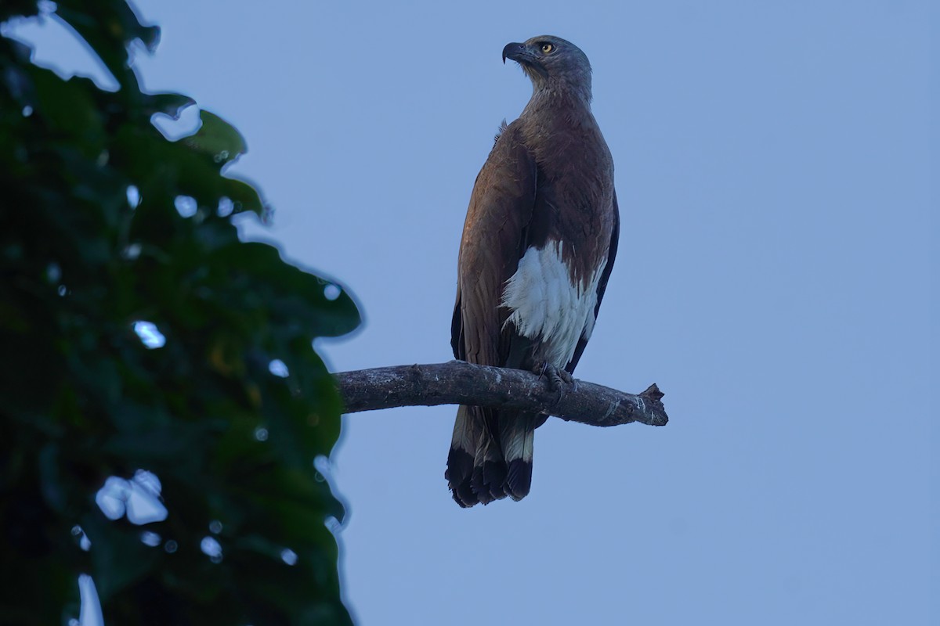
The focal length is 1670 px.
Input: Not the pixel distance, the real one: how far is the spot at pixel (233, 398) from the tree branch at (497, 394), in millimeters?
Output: ~943 millimeters
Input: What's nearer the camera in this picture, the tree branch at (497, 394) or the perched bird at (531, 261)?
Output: The tree branch
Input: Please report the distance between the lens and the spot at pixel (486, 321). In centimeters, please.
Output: ~244.4 centimeters
